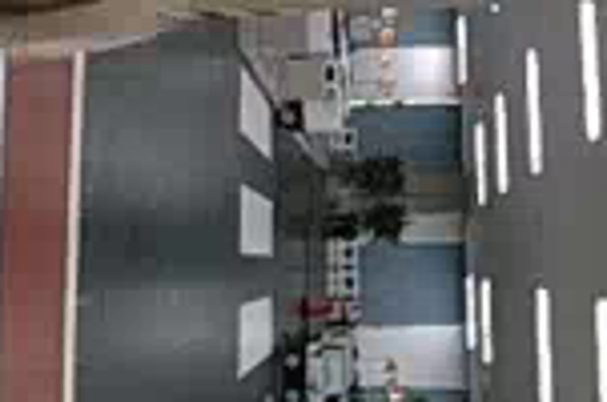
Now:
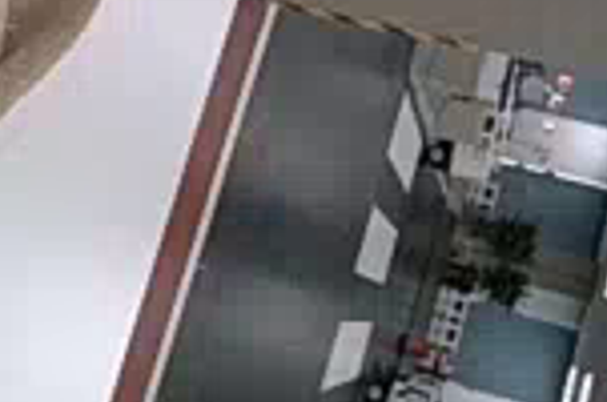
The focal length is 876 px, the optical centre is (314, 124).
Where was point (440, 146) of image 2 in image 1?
[289, 108]
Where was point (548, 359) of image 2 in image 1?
[444, 278]
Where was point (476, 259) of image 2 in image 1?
[353, 205]
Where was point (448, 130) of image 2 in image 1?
[292, 91]
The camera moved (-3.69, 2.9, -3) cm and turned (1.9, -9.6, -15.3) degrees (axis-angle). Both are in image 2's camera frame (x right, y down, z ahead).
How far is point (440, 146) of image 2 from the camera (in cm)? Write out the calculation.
Same point in image 1: (289, 108)
Lens distortion: small
With the camera's turn undone = (289, 108) rotated by (-1.9, 9.6, 15.3) degrees = (436, 150)
Parallax in x = 436 - 440 = -4 px, too small to triangulate
Depth by eye: about 903.7 cm
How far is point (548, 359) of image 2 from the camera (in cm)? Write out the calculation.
Same point in image 1: (444, 278)
Lens distortion: small
With the camera's turn undone = (444, 278) rotated by (-1.9, 9.6, 15.3) degrees = (547, 364)
Parallax in y = 364 - 359 = 5 px, too small to triangulate
Depth by eye: about 1346.3 cm
